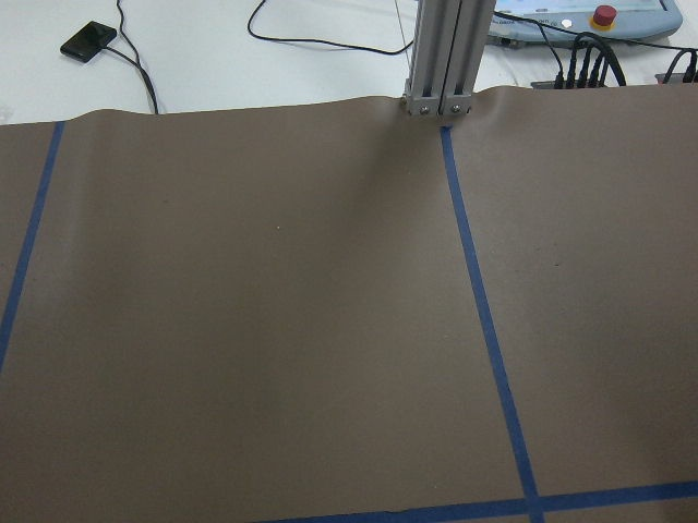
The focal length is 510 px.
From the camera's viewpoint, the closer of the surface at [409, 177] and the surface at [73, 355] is the surface at [73, 355].
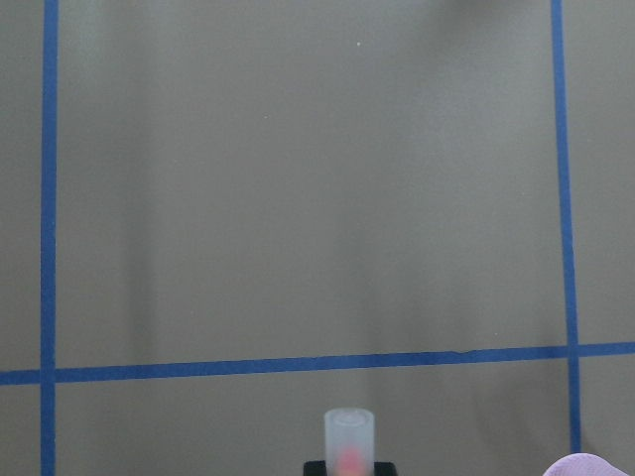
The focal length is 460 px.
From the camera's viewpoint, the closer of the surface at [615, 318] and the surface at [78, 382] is the surface at [78, 382].
